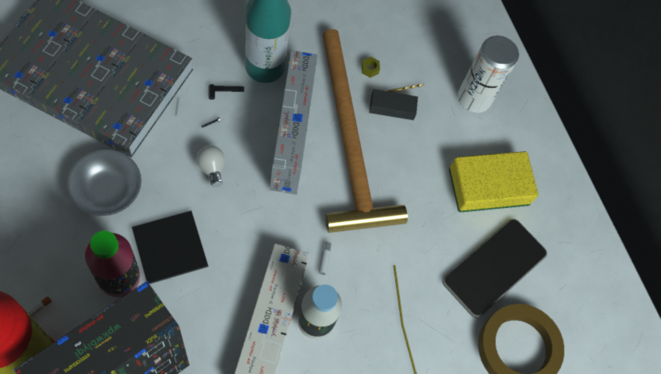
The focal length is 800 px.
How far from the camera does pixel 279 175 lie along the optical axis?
1.063 metres

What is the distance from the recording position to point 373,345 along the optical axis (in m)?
1.043

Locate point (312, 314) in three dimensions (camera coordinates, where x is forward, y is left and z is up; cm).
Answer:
(95.7, 2.1, -15.3)

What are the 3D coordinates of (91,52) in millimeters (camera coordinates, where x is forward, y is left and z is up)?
(1133, 339, 191)

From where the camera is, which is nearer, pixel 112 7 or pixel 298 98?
pixel 298 98

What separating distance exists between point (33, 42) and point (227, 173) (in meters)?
0.332

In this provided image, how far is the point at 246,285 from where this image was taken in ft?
3.466

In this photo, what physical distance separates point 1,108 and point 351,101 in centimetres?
49.4

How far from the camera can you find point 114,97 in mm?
1109

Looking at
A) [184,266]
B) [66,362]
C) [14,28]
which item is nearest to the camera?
[66,362]

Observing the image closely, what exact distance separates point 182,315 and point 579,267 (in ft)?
1.803

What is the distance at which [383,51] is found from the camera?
122.6cm

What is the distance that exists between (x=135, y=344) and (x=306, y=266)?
324 millimetres

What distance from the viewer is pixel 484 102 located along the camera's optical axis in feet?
3.828

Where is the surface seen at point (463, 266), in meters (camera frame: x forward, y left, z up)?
(1.092, -0.182, -0.108)

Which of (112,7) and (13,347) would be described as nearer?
(13,347)

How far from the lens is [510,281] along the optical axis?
1.091 metres

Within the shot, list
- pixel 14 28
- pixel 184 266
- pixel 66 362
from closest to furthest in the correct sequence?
1. pixel 66 362
2. pixel 184 266
3. pixel 14 28

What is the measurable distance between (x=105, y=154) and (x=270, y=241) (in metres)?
0.253

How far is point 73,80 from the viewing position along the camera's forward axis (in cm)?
111.2

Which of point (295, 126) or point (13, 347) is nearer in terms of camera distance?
point (13, 347)

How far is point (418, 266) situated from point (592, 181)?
1.110ft

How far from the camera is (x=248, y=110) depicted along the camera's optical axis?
1.160 metres
